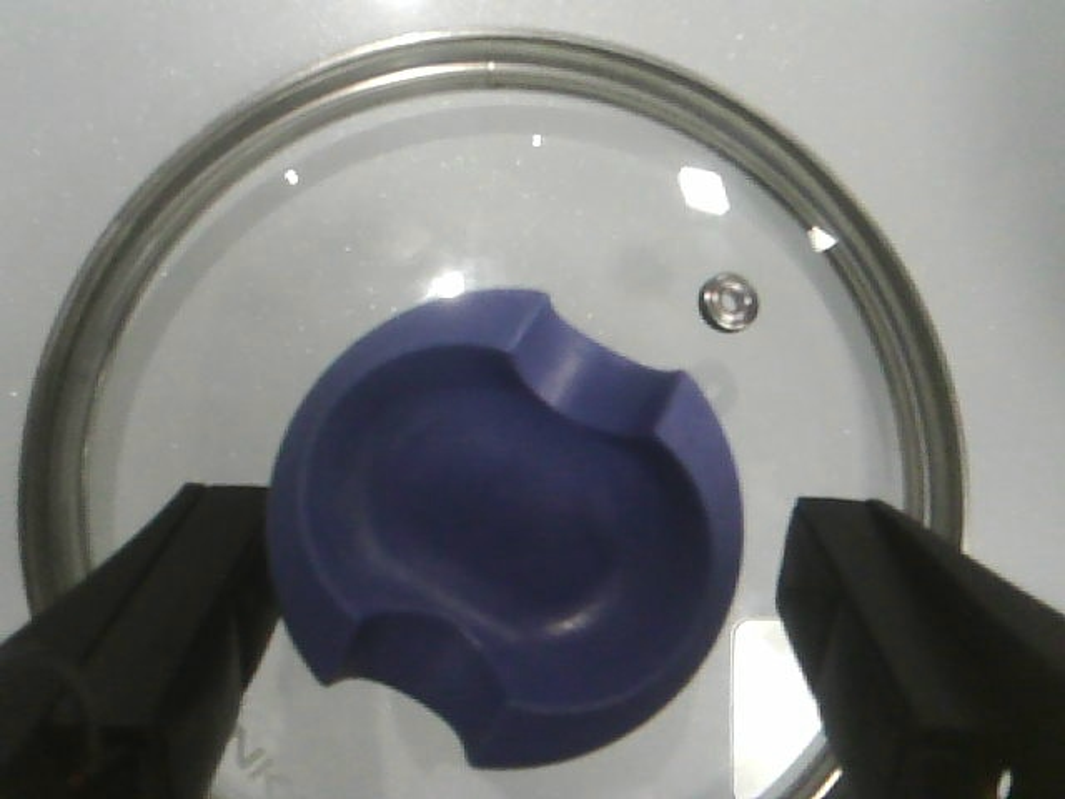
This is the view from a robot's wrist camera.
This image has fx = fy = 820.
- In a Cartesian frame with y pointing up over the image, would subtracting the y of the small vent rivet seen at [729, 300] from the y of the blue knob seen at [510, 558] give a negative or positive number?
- negative
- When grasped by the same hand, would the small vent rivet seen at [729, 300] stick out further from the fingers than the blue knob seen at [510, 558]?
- no
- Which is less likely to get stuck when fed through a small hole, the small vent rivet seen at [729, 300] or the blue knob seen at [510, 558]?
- the small vent rivet
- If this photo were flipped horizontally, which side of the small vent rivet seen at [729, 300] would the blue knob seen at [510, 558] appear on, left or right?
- right
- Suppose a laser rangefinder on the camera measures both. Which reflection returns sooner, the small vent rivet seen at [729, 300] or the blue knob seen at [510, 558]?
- the blue knob
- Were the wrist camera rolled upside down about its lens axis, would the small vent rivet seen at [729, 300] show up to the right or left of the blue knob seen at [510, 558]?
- left
